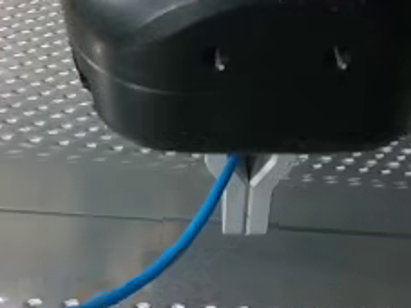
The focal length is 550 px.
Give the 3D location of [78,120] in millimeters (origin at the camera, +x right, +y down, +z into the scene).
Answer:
(-99, -26, 432)

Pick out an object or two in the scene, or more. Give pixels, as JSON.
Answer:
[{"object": "blue cable", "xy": [174, 250]}]

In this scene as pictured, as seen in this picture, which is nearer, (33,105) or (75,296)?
(75,296)

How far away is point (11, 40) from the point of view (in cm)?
50.0

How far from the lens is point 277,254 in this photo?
361 millimetres

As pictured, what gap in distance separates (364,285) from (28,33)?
366 mm

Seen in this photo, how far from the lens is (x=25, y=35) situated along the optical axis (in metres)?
0.51

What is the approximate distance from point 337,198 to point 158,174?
0.450 ft

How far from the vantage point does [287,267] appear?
1.161 ft

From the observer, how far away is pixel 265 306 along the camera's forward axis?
0.33 metres

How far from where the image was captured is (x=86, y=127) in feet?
1.40

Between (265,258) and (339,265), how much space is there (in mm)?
51

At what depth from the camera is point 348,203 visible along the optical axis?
0.41m

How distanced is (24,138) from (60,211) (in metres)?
0.08

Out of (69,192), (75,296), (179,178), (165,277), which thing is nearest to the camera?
(75,296)

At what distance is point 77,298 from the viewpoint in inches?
12.11

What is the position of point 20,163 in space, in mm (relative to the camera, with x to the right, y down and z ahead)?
(-128, 7, 382)

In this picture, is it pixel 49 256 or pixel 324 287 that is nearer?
pixel 49 256
